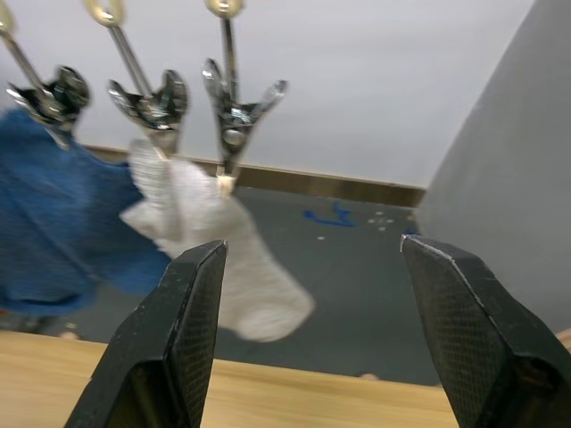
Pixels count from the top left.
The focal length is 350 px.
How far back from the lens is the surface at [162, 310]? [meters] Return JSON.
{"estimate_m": 0.067}
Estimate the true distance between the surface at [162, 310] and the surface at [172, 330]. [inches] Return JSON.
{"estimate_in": 0.2}
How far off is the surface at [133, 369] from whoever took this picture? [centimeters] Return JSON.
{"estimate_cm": 5.7}
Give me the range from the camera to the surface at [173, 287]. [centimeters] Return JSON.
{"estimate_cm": 7.2}
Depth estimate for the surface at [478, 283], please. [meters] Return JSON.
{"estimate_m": 0.070}
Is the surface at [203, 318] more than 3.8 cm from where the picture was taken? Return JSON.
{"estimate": true}
